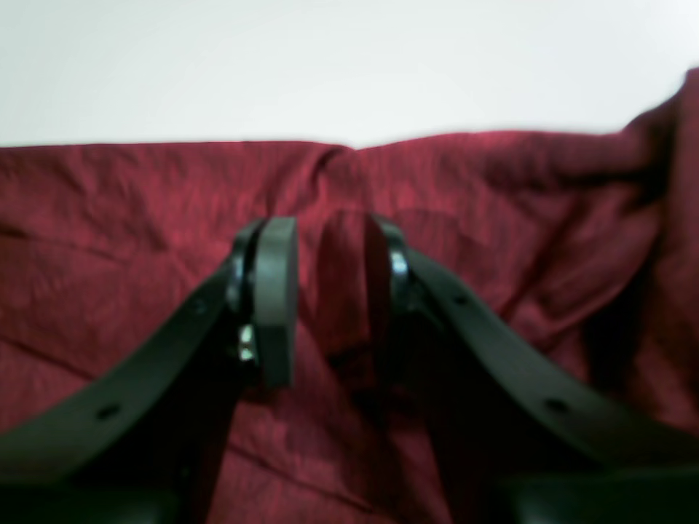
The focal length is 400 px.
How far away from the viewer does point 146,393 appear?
0.192 ft

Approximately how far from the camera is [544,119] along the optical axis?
0.526 ft

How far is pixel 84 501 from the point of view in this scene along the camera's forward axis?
0.130 feet

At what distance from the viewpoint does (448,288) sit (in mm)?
86

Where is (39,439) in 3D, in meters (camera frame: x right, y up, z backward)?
(-0.040, -0.023, -0.049)

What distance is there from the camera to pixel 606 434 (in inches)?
2.08

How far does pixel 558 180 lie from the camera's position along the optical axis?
14.4cm

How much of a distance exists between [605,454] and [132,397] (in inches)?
2.50

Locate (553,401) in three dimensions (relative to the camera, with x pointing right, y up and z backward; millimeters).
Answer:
(29, -20, -59)

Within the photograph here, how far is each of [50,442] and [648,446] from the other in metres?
0.075

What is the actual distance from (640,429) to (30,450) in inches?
3.07

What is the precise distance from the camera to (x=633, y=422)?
5.5 cm

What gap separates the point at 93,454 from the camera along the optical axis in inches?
1.83

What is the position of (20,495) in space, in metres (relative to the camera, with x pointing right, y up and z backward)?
(-0.033, -0.024, -0.038)

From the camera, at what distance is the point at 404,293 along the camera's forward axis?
0.291 feet
